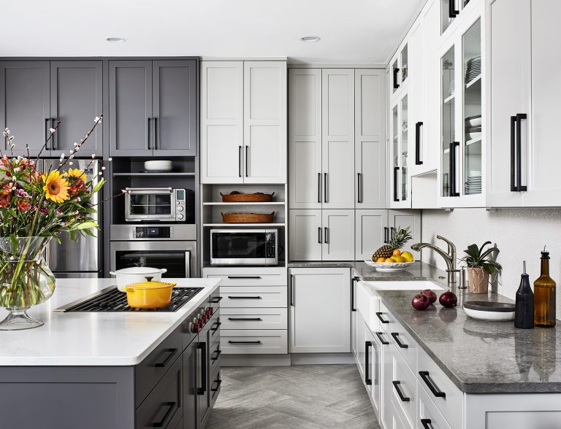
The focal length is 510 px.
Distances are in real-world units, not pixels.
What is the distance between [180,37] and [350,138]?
168 cm

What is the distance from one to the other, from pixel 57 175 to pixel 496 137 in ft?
5.23

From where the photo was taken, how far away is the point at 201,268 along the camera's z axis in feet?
14.0

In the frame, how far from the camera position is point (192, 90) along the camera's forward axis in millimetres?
4262

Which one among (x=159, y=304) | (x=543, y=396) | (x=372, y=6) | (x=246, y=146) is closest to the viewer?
(x=543, y=396)

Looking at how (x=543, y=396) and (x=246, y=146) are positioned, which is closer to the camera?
(x=543, y=396)

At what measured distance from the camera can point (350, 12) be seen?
335 cm

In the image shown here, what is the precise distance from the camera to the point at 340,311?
169 inches

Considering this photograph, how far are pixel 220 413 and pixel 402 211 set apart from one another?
7.56 ft

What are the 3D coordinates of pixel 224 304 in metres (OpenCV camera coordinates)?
(-0.46, 0.74, 4.25)

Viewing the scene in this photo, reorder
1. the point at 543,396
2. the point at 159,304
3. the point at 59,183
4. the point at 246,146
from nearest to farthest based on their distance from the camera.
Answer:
the point at 543,396 < the point at 59,183 < the point at 159,304 < the point at 246,146

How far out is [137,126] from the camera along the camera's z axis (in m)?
4.28

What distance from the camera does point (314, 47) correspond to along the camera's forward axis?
4.08 m

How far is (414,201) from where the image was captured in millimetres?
3459

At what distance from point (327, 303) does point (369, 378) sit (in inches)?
42.9

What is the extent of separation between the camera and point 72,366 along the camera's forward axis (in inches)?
60.7

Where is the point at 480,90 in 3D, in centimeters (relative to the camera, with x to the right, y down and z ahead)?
(82, -51, 211)

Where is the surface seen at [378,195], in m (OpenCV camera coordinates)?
(0.87, -0.17, 4.57)

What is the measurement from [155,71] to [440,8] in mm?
2446

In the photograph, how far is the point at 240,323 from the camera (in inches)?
167

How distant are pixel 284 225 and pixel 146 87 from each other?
163 cm

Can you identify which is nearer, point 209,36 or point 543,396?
point 543,396
